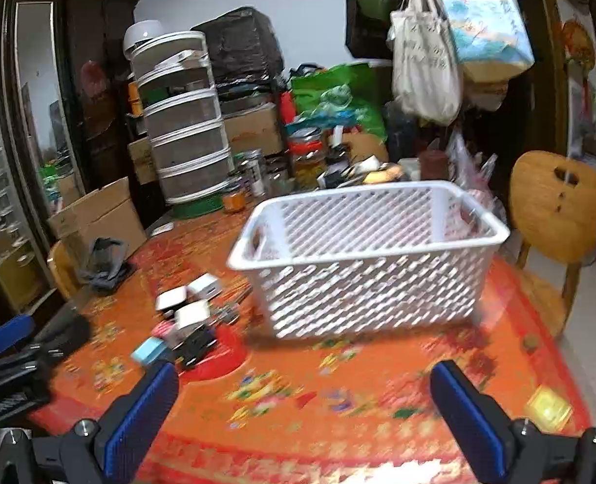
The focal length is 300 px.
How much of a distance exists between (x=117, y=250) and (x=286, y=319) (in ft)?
1.656

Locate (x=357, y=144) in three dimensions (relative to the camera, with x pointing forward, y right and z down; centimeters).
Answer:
(126.3, 25.9, -43.4)

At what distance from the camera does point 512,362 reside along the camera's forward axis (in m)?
0.262

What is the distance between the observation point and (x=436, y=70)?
77.9cm

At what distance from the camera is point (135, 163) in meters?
1.336

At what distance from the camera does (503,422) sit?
0.060 m

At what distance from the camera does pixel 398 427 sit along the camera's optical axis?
0.235 meters

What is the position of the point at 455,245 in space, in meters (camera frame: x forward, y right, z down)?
(0.271, 0.157, 0.000)

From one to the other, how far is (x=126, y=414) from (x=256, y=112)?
51.07 inches

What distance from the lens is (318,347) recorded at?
356 millimetres

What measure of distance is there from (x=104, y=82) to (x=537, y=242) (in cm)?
204.7

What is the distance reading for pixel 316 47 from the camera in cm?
140.6

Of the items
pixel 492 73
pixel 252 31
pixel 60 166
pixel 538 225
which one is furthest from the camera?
pixel 60 166

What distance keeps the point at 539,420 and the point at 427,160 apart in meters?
0.636

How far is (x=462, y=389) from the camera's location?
81 mm

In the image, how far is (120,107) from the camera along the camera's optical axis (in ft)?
4.180

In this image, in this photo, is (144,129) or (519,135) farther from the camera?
(144,129)

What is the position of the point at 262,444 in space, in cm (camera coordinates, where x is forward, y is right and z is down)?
(24.6, -3.7, 19.8)

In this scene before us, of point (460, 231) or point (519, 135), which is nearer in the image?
point (460, 231)

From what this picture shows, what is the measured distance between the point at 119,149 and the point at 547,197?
6.231 feet

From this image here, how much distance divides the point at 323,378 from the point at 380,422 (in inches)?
3.41

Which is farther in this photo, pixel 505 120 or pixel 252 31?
pixel 252 31

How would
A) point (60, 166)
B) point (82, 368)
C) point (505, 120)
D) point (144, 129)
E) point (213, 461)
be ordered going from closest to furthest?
point (213, 461) < point (82, 368) < point (505, 120) < point (144, 129) < point (60, 166)
